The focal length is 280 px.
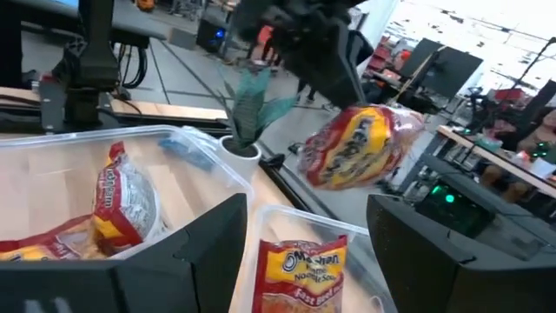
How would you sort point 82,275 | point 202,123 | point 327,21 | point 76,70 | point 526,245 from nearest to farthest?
point 82,275 → point 327,21 → point 76,70 → point 202,123 → point 526,245

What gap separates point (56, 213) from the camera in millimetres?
391

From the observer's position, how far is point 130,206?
309 mm

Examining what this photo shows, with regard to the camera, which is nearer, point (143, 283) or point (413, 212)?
point (143, 283)

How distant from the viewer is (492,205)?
7.657ft

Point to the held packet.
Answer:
(360, 149)

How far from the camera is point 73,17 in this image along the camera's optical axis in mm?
757

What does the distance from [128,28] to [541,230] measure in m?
2.970

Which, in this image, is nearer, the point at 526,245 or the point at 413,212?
the point at 413,212

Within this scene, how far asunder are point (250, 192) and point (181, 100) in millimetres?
2796

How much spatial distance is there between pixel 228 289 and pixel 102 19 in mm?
556

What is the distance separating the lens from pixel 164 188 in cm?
52.1

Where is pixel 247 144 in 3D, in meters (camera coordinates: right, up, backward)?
(-0.075, 0.029, -0.593)

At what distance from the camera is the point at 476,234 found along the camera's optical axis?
2.408 meters

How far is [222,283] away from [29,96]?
75.9 centimetres

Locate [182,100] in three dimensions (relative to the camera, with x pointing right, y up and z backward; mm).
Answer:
(-1041, 602, -2901)

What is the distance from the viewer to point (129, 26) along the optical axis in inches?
34.36

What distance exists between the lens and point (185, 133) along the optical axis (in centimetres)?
43.4
